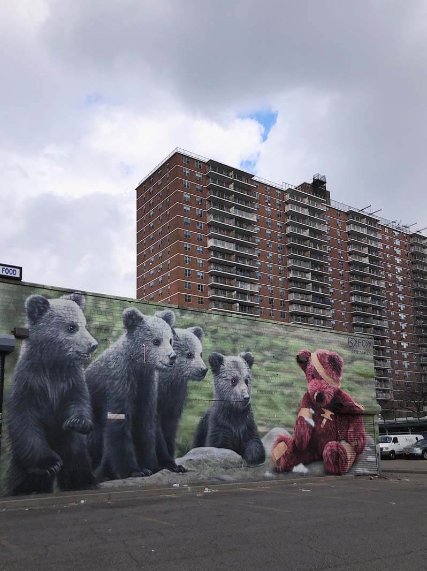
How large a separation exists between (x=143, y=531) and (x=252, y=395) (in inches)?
521

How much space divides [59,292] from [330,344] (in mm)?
14485

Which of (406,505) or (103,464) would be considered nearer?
(406,505)

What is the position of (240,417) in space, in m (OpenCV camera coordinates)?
(1.17, 5.72, 22.72)

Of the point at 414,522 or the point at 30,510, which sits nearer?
the point at 414,522

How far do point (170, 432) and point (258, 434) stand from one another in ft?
15.0

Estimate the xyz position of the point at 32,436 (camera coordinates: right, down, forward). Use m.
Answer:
(-6.00, 5.01, 17.39)

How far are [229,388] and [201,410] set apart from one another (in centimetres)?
181

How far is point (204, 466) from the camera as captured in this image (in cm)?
2112

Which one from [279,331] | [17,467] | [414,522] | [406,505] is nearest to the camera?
[414,522]

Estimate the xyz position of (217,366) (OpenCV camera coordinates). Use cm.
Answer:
(17, 349, 2256)

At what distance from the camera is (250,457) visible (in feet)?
74.2

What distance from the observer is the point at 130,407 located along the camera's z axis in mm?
19734

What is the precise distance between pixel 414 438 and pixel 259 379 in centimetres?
2757

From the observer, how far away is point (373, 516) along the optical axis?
12.1 meters

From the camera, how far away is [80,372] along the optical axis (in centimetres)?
1880

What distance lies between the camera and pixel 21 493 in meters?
16.9

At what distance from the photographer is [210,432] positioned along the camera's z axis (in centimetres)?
2162

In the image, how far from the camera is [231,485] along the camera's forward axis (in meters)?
20.1

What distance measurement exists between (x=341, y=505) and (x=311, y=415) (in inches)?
441

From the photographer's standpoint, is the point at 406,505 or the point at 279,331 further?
the point at 279,331

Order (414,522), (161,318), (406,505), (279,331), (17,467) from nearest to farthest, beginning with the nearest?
(414,522)
(406,505)
(17,467)
(161,318)
(279,331)

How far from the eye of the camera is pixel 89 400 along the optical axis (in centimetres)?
1881
